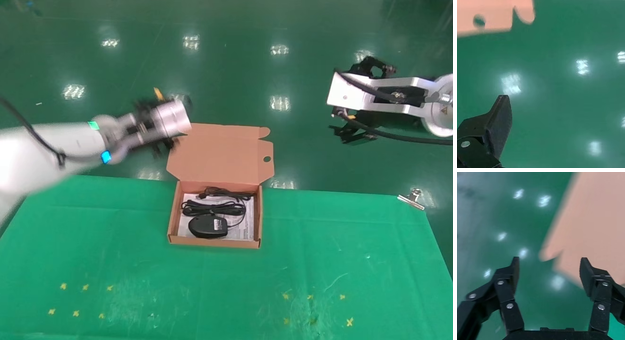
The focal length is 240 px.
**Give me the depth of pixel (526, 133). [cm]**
Roughly 52.4 cm from the viewpoint.

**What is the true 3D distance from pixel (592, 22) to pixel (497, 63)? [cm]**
Somewhere around 25.0 cm.

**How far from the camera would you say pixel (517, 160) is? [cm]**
I'd say 51.5 cm.

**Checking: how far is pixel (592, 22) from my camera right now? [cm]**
57.9 cm, roughly.

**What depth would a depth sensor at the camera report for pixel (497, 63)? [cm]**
Pixel (497, 63) sits about 49.3 cm away.

